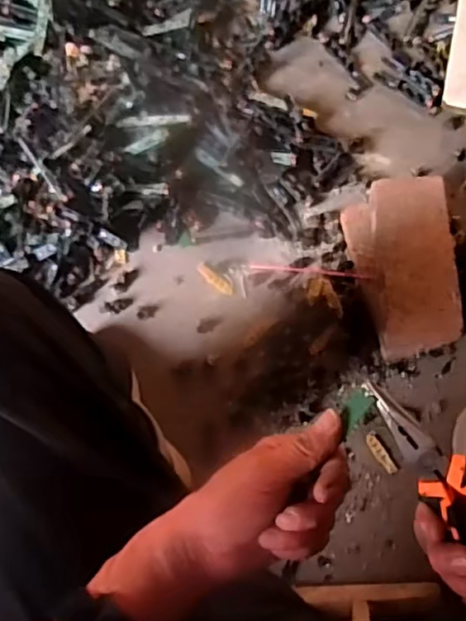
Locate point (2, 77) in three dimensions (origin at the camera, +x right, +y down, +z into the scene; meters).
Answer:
(-0.302, -0.313, 0.994)

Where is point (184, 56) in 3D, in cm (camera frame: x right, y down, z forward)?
(-5.5, -35.8, 99.1)

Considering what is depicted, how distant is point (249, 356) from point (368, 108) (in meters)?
0.423

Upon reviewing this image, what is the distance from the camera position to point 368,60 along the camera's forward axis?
38.82 inches

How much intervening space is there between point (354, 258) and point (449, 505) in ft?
1.847

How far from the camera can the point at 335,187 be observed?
939 mm

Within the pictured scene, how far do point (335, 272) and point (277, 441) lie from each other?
54.7cm

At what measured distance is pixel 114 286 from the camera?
0.926 m

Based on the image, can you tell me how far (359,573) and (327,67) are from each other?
2.443 ft

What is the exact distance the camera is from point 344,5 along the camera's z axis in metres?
1.002

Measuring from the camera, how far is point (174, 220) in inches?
37.00

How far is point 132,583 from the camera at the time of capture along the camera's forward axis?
0.344 metres

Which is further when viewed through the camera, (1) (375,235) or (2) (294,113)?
(2) (294,113)

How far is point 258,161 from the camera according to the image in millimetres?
920

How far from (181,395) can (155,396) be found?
3.5 centimetres

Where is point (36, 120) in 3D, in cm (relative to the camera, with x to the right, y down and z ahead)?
(-25.2, -24.8, 95.9)

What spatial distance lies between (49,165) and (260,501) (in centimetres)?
67.4

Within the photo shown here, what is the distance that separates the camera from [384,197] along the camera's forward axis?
82.1 cm

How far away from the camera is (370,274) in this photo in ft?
2.774
